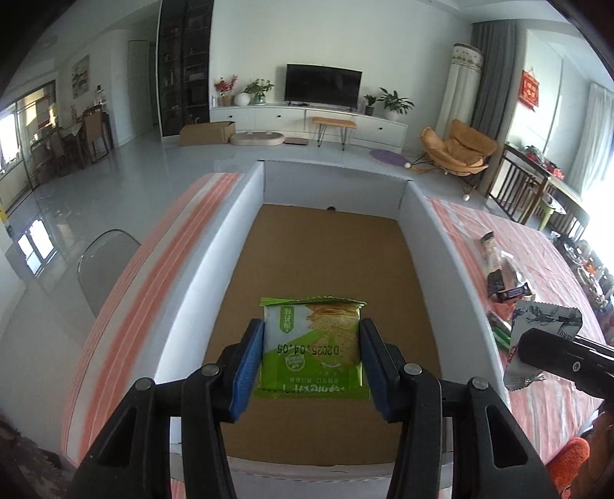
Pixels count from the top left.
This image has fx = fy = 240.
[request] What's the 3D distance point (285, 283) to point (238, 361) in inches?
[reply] 9.3 inches.
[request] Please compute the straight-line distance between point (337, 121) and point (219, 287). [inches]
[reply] 98.7 inches.
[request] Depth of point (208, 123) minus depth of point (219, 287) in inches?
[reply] 74.3 inches.
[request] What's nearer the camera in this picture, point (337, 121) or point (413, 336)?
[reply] Point (413, 336).
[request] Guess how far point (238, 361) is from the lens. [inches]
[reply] 3.3 inches.
